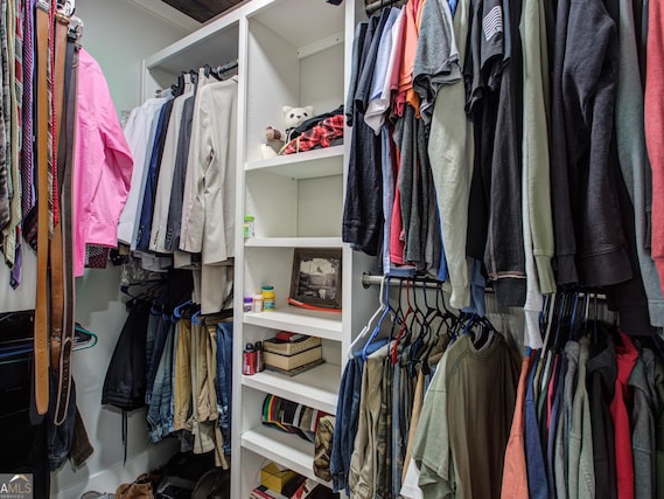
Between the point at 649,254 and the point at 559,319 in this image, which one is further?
the point at 559,319

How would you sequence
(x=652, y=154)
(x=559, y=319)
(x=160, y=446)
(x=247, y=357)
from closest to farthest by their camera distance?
(x=652, y=154)
(x=559, y=319)
(x=247, y=357)
(x=160, y=446)

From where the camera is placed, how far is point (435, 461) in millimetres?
775

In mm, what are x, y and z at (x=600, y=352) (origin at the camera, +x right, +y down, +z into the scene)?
(618, 236, 772)

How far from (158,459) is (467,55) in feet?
7.92

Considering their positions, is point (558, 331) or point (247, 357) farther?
point (247, 357)

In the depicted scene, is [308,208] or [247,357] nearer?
[247,357]

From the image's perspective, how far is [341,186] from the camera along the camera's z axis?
1.52 meters

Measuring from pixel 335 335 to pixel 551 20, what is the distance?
100cm

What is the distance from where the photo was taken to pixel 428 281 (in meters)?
1.05

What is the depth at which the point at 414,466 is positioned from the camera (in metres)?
0.84

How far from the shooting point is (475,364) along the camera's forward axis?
0.88 meters

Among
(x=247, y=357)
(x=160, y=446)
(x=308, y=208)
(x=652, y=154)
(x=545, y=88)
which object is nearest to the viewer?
(x=652, y=154)

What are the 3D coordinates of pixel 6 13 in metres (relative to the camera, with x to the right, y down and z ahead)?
(-0.72, -0.52, 0.74)

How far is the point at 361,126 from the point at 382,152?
12 cm

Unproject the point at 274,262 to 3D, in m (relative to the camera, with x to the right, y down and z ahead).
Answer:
(-0.26, 0.06, 1.52)

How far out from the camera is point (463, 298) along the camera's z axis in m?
0.78

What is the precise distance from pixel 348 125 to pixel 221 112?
0.68 metres

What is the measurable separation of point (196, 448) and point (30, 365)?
72cm

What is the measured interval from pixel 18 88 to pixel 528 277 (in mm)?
1185

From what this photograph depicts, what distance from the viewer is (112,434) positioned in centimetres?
176

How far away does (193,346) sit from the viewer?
1524 mm

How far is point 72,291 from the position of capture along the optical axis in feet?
2.86
